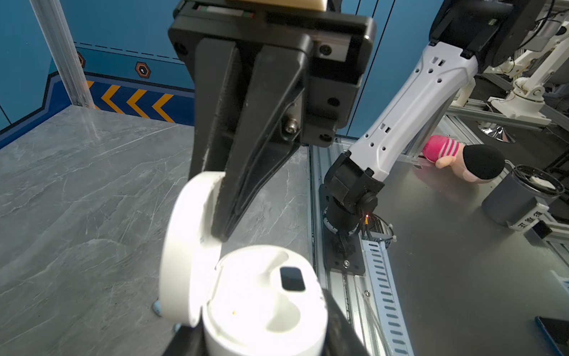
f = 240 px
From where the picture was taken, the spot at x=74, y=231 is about 0.393 m away.
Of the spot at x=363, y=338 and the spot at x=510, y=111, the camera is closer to the spot at x=363, y=338.
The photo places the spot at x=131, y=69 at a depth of 0.643 m.
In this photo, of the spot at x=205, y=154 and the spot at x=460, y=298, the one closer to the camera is the spot at x=205, y=154.
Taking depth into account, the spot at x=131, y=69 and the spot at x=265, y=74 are 0.738 m apart.
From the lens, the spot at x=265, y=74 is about 0.100 m away.
